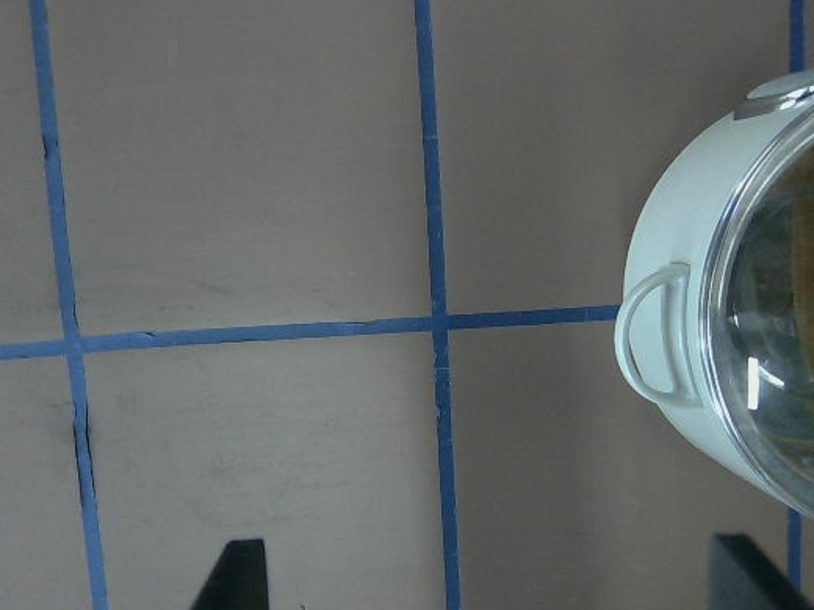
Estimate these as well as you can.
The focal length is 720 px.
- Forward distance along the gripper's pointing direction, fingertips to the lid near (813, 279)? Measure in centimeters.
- Looks like 27.5 centimeters.
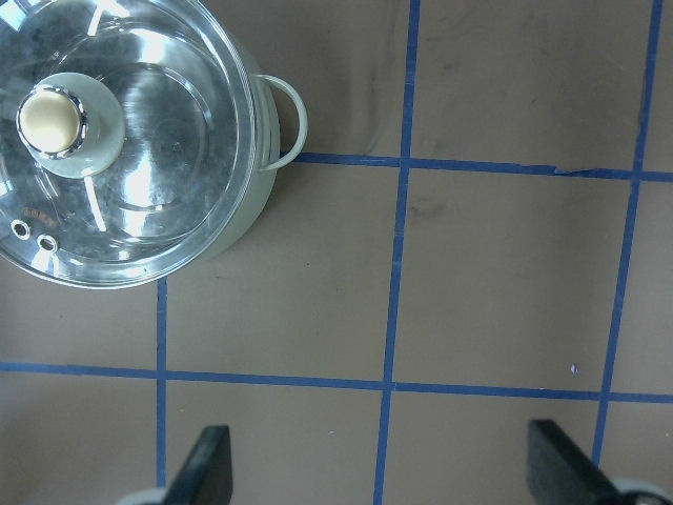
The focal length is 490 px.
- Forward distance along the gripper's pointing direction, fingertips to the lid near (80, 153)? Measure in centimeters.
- Looks like 16.4 centimeters.
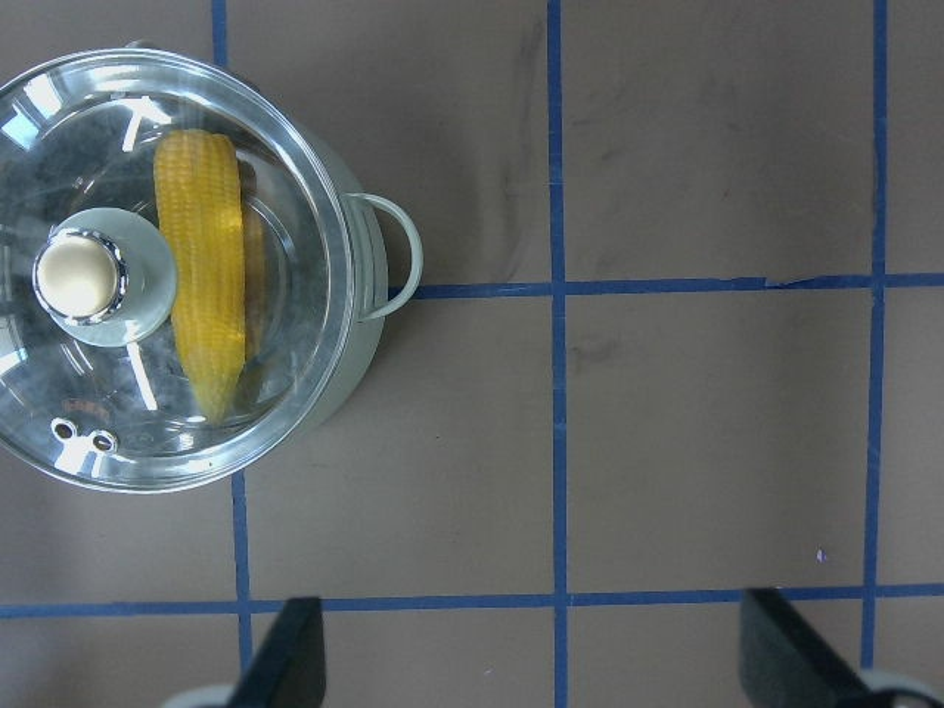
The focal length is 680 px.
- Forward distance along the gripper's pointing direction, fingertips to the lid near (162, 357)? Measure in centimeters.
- Looks like 22.9 centimeters.
